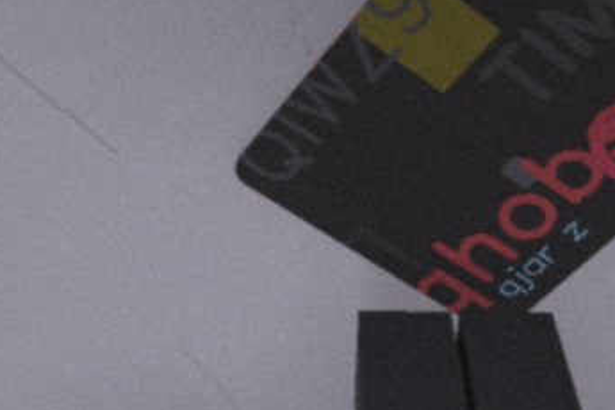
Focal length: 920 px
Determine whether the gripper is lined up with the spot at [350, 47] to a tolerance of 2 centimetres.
no
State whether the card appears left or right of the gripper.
right
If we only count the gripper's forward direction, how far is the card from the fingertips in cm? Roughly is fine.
about 2 centimetres
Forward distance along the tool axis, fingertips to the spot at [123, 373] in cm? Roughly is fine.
about 3 centimetres
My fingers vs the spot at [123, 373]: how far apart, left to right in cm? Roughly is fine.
5 centimetres left
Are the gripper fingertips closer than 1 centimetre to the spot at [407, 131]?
no
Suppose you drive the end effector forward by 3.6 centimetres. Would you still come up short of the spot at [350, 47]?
no
